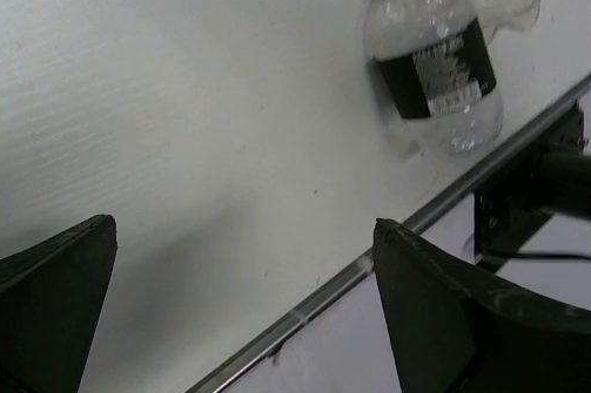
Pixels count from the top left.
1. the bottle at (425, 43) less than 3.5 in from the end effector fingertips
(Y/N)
N.
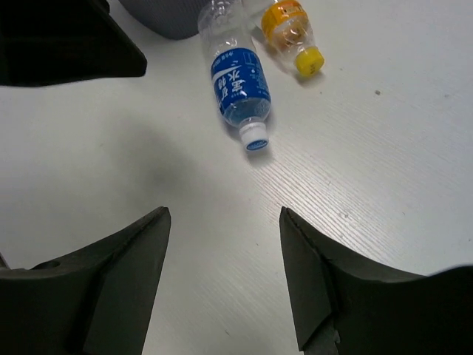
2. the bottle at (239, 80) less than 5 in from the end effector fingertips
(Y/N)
N.
